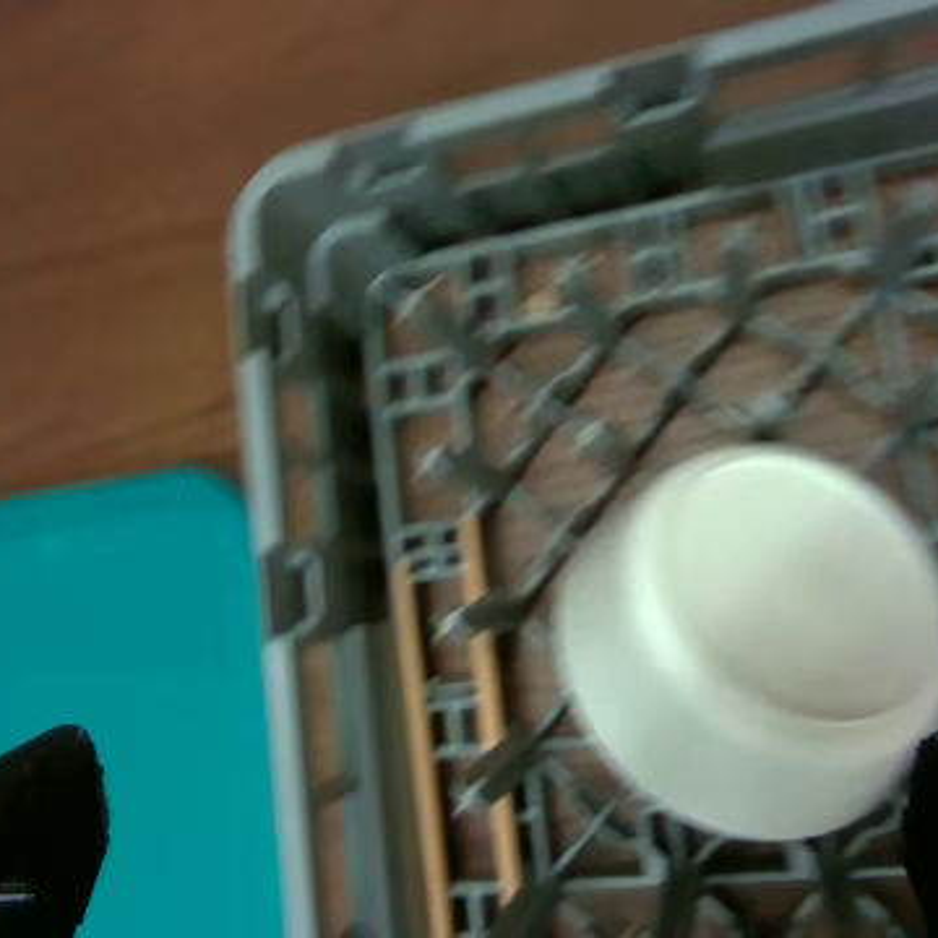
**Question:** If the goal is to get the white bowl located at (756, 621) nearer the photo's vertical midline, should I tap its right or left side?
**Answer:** Right

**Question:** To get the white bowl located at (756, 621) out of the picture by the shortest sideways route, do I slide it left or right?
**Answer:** Right

